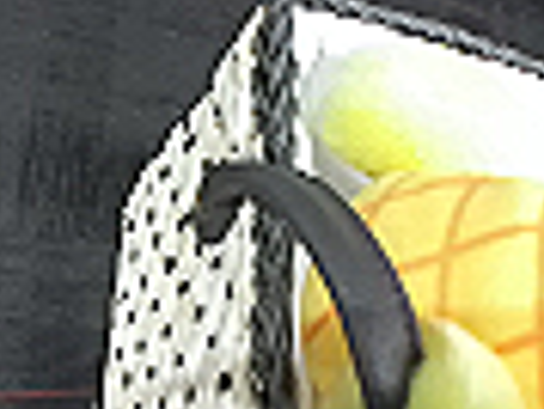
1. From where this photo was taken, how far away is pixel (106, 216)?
Around 29.3 inches
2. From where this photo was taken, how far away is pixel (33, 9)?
Around 29.6 inches
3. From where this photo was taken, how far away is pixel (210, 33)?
Around 34.4 inches
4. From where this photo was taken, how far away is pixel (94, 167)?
Around 29.5 inches
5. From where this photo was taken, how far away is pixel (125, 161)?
Around 30.3 inches
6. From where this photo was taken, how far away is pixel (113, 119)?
Around 30.5 inches
